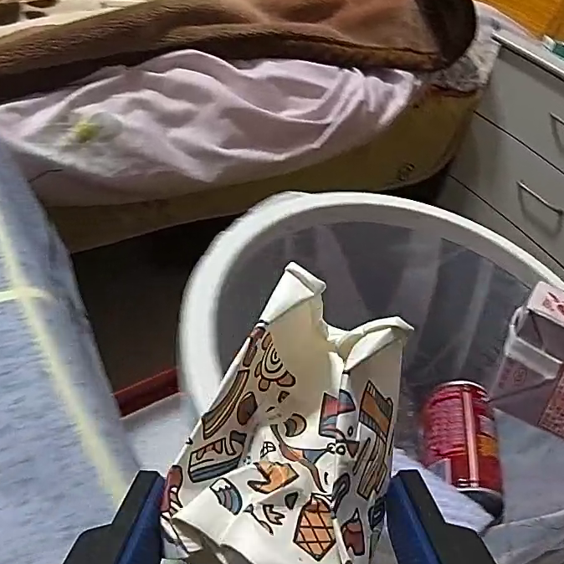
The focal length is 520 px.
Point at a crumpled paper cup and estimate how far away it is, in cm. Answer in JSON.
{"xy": [290, 440], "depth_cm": 10.9}
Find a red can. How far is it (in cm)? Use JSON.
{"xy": [460, 432], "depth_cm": 30.0}
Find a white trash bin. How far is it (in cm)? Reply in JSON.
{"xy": [203, 297], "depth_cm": 21.7}
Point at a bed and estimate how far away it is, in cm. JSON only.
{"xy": [120, 37], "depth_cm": 49.8}
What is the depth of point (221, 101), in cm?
56.2
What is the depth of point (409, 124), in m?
0.777
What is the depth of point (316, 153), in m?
0.647
